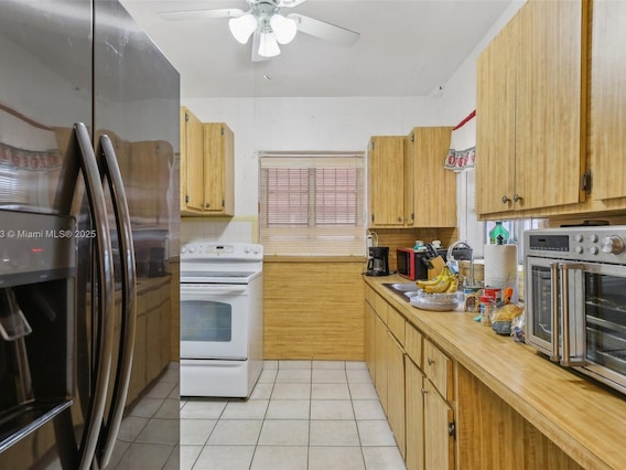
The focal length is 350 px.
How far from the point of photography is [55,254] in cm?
63

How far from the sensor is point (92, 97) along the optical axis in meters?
0.73

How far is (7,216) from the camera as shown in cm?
54

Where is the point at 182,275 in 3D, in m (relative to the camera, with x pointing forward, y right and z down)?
(2.90, -1.08, 0.33)

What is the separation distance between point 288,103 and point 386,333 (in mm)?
2472

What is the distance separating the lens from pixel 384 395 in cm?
235

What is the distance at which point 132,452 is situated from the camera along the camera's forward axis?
2.84 feet

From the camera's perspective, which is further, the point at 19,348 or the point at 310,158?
the point at 310,158

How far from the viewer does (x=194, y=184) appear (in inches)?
117

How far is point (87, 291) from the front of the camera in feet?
2.31

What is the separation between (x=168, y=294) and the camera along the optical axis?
41.7 inches

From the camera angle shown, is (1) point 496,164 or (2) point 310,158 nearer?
(1) point 496,164

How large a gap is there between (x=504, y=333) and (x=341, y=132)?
2.72m

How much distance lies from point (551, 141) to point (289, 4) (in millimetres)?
1559

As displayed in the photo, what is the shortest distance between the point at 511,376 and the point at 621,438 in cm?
27

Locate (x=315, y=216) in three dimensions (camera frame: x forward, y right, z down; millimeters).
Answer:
(3606, 26, -186)

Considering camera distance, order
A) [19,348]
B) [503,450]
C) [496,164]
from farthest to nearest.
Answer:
[496,164], [503,450], [19,348]

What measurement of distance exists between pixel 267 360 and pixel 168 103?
2823 millimetres

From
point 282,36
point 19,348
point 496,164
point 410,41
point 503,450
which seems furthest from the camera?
point 410,41

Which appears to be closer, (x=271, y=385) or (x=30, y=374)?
(x=30, y=374)

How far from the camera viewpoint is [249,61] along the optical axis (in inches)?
114

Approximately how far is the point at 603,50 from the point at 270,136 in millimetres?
2950

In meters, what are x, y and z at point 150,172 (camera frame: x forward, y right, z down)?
(0.95, -0.44, -0.17)
